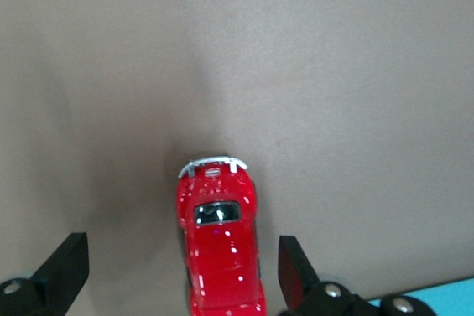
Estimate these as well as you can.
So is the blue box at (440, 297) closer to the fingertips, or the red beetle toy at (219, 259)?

the red beetle toy

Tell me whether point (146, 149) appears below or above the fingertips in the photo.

above

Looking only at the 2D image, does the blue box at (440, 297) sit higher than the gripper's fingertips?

no

